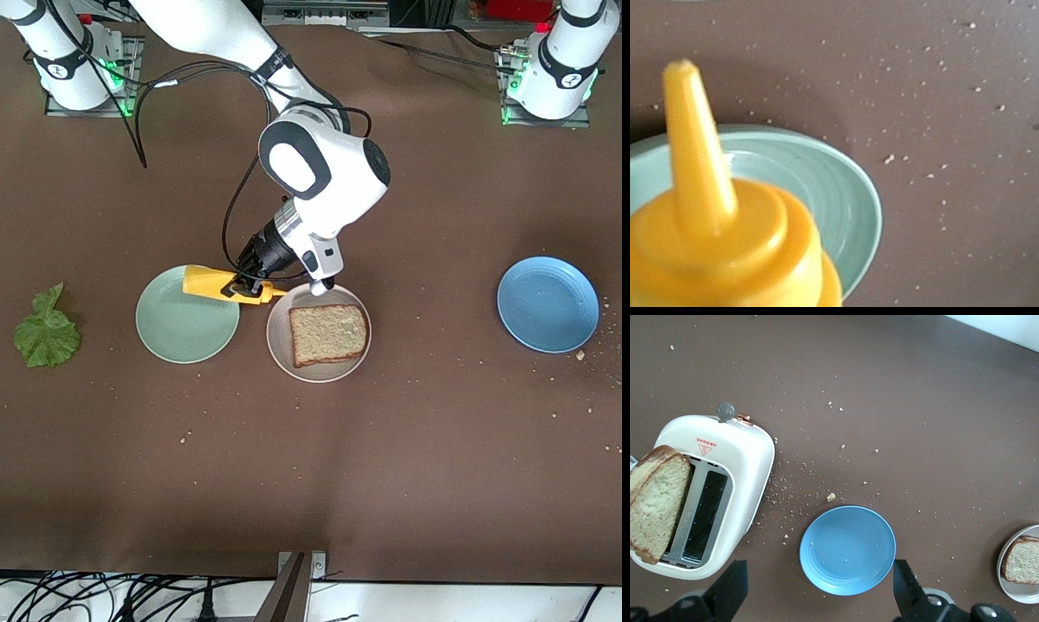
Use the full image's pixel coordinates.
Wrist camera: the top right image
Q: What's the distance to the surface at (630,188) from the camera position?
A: Close to 24.5 centimeters.
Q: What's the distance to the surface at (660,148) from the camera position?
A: Close to 21.3 centimeters.
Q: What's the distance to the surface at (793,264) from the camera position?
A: Close to 8.9 centimeters.
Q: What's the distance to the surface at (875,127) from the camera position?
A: Close to 30.3 centimeters.
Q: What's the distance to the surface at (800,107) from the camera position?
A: Close to 27.1 centimeters.
